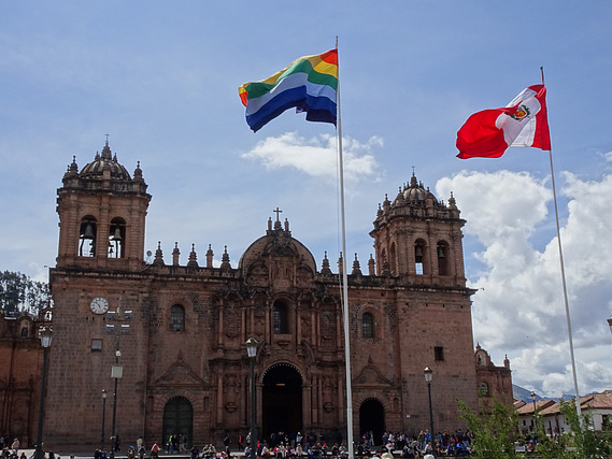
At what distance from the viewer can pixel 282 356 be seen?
42.6 m

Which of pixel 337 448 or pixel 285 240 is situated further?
pixel 285 240

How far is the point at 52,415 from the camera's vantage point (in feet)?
125

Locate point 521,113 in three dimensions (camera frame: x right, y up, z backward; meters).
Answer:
(6.37, 3.44, -21.26)

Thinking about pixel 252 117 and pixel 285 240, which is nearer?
pixel 252 117

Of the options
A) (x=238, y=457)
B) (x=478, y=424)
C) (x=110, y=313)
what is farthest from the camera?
(x=110, y=313)

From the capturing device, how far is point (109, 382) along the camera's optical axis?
39103 mm

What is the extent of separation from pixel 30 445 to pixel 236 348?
1609cm

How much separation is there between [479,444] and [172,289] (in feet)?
95.9

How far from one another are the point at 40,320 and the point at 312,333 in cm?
2038

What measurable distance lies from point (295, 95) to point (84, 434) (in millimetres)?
25638

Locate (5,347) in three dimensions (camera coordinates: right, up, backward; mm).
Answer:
(-20213, -7971, -48514)

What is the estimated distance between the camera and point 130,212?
140ft

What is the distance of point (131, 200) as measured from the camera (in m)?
42.9

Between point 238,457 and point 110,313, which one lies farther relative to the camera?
point 110,313

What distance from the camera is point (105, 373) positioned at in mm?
39260

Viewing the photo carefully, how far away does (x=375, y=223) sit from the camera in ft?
171

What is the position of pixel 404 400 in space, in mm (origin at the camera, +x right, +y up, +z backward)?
(6121, -10577, -44446)

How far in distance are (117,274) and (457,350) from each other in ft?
71.8

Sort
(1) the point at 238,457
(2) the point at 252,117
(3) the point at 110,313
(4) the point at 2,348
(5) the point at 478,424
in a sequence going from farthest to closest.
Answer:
(4) the point at 2,348, (3) the point at 110,313, (1) the point at 238,457, (2) the point at 252,117, (5) the point at 478,424

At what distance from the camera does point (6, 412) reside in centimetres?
4685

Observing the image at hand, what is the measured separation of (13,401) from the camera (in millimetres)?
47448

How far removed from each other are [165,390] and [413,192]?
21719mm
